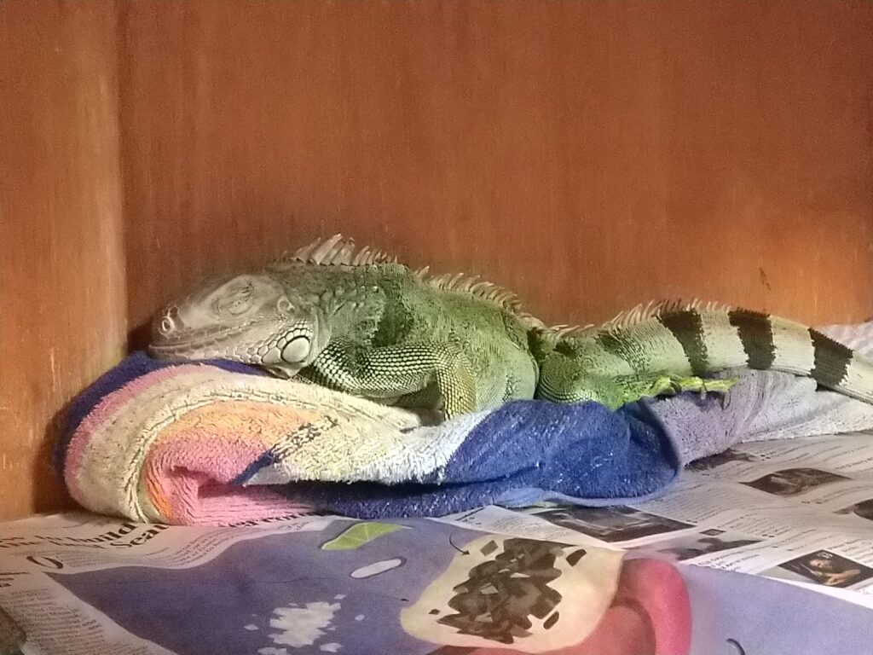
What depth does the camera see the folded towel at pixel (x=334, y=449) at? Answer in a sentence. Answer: In this image, the depth of the folded towel at pixel (x=334, y=449) is roughly 66.3 cm.
